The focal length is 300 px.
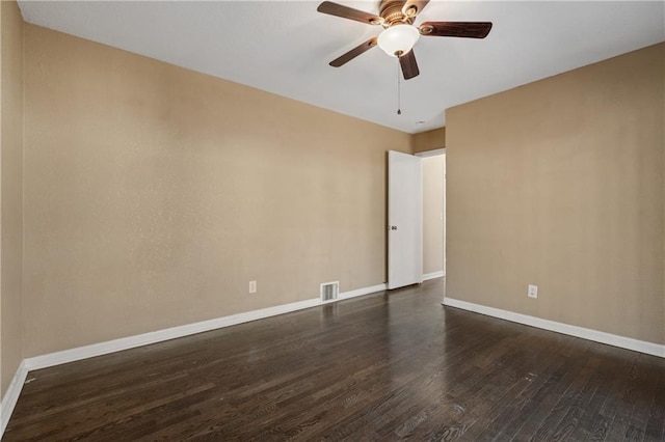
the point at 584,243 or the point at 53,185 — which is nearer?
the point at 53,185

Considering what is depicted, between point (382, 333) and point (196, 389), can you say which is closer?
point (196, 389)

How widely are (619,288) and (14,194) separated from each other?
4.77 m

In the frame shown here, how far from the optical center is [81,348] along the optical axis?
238cm

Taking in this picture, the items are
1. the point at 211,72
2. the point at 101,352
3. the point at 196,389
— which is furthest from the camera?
the point at 211,72

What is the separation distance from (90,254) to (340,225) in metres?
2.71

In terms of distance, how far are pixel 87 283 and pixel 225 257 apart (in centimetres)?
113

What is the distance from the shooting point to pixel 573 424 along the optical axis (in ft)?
5.49

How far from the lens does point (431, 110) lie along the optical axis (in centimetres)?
398

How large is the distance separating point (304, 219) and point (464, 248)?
207 centimetres

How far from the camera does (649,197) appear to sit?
251cm

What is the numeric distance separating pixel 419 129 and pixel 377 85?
6.15 feet

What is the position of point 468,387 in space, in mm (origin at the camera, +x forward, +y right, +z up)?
(2020, 920, -1131)

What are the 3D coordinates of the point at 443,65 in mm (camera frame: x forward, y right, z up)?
(2816, 1047, 1470)

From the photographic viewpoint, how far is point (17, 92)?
6.63 feet

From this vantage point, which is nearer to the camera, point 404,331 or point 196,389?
point 196,389

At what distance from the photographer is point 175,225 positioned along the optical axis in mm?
2824

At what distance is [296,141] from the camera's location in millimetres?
3701

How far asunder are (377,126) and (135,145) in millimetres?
3253

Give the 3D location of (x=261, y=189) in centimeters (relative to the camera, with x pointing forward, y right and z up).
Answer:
(339, -81, 36)

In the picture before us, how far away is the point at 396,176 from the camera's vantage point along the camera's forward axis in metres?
4.71

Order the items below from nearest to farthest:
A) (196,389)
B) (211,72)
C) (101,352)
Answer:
(196,389), (101,352), (211,72)

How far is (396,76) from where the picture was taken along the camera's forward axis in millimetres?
3037
